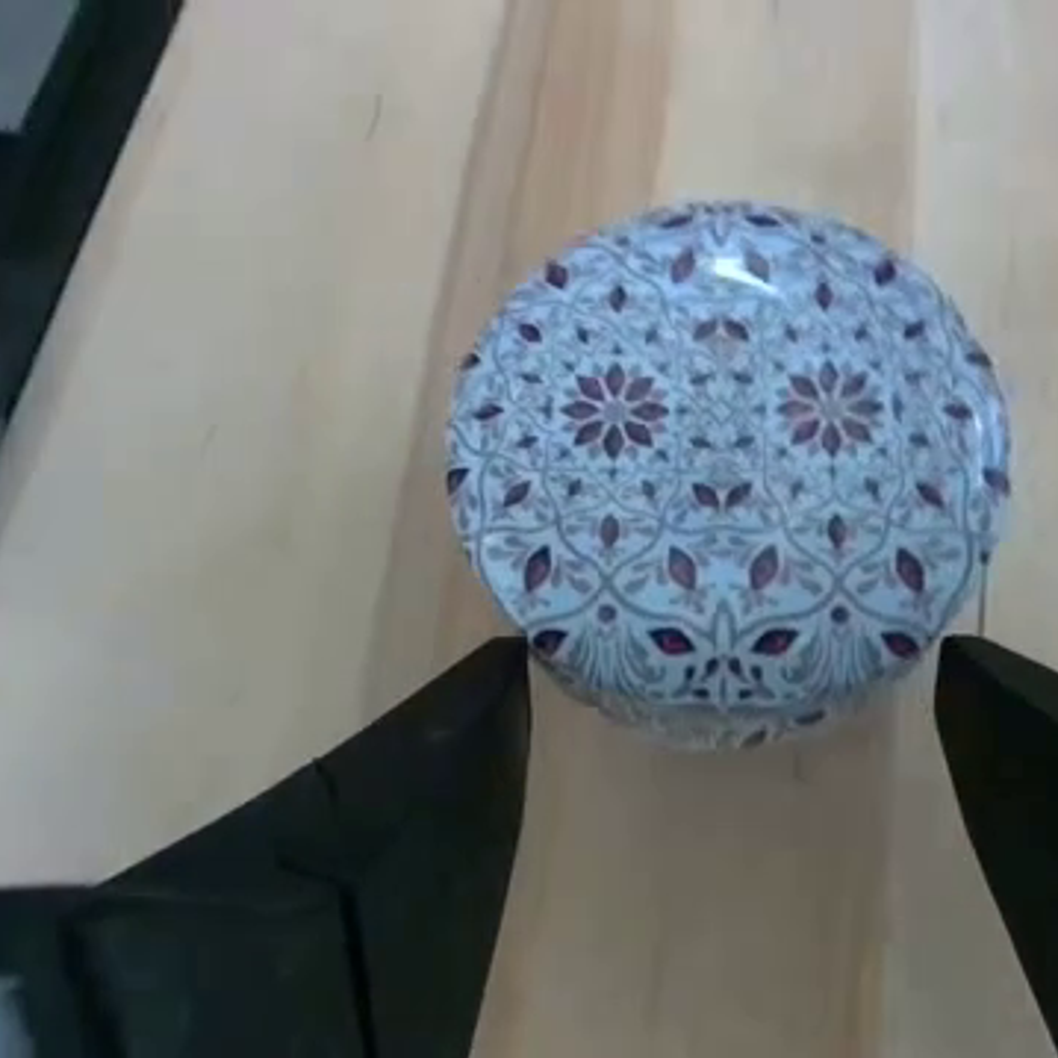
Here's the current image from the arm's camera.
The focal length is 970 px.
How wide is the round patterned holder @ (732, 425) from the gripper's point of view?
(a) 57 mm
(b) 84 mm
(a) 57 mm
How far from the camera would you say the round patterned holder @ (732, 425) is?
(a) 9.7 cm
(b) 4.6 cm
(a) 9.7 cm
